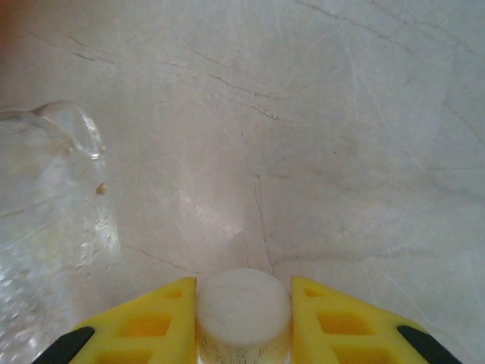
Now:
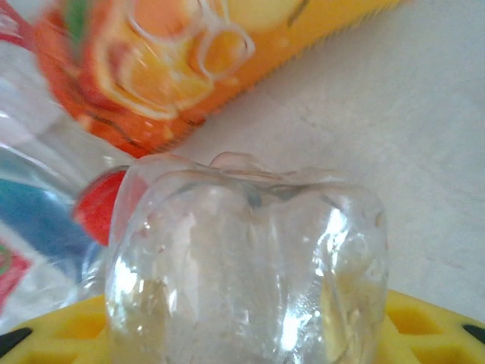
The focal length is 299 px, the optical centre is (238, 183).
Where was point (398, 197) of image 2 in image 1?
[203, 118]
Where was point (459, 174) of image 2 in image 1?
[254, 75]
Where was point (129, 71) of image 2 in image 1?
out of view
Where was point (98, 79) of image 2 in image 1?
out of view
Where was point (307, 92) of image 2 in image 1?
[68, 20]
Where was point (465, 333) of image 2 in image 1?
on the gripper
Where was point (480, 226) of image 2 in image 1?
[291, 128]
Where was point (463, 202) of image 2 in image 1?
[268, 106]
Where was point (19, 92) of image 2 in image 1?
out of view
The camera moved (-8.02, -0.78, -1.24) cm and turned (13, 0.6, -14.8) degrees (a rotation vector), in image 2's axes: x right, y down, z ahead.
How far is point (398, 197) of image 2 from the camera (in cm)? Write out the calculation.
Same point in image 1: (203, 118)
Lens distortion: small
With the camera's turn undone = (203, 118) rotated by (-13, -0.6, 14.8) degrees = (210, 179)
Parallax in x = 210 - 398 = -188 px
Pixels from centre = 210 - 238 = -28 px
Depth = (focal length * move right - pixels from centre * move ahead) / parallax = (299 * (-8.02) - (-28) * (-1.24)) / (-188) = (-2397.98 - 34.72) / (-188) = -2432.7 / (-188) = 12.9 cm
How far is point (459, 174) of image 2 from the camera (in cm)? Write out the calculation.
Same point in image 1: (254, 75)
Lens distortion: small
With the camera's turn undone = (254, 75) rotated by (-13, -0.6, 14.8) degrees = (267, 153)
Parallax in x = 267 - 459 = -192 px
Pixels from centre = 267 - 238 = 29 px
Depth = (focal length * move right - pixels from centre * move ahead) / parallax = (299 * (-8.02) - 29 * (-1.24)) / (-192) = (-2397.98 - (-35.96)) / (-192) = -2362.02 / (-192) = 12.3 cm
